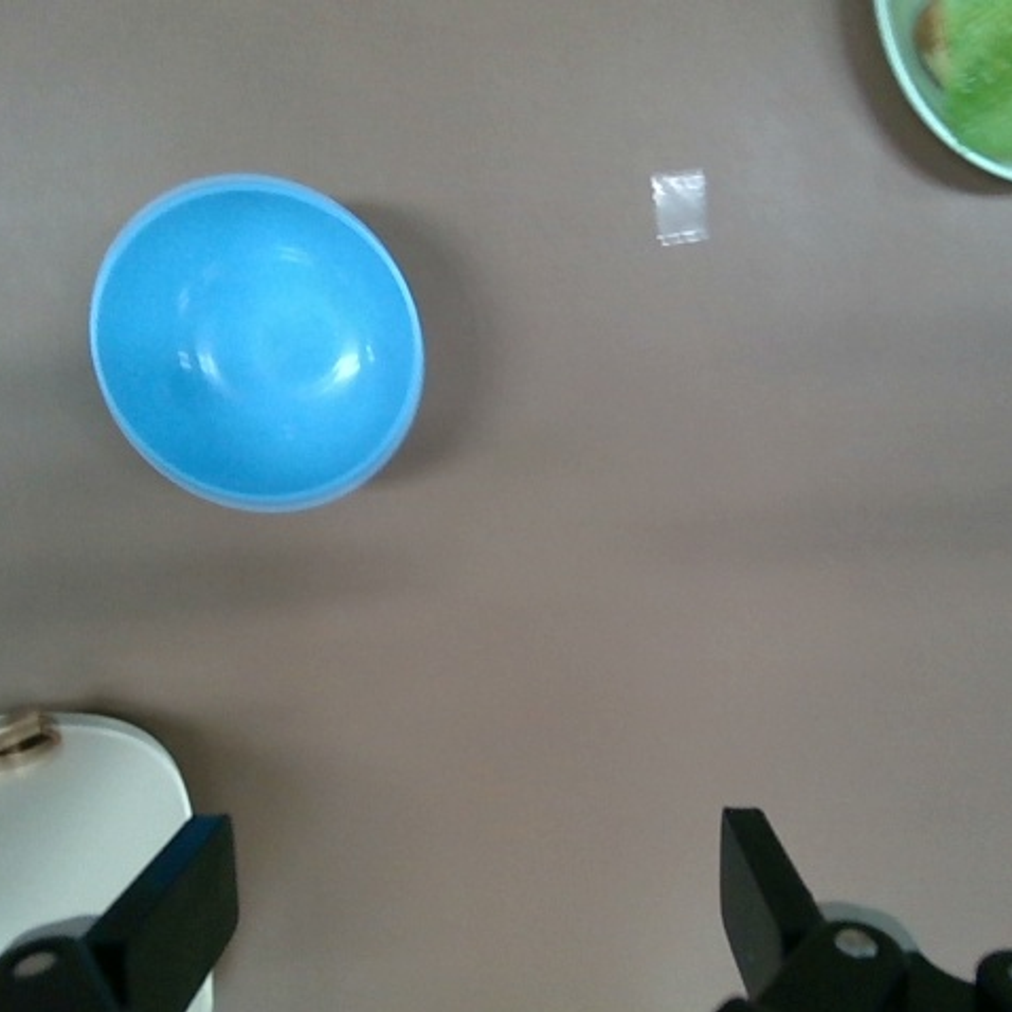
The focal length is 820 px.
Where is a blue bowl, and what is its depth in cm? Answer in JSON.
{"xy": [257, 341], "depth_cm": 37.9}
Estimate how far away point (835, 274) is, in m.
0.401
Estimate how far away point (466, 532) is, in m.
0.425
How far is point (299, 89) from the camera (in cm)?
36.1
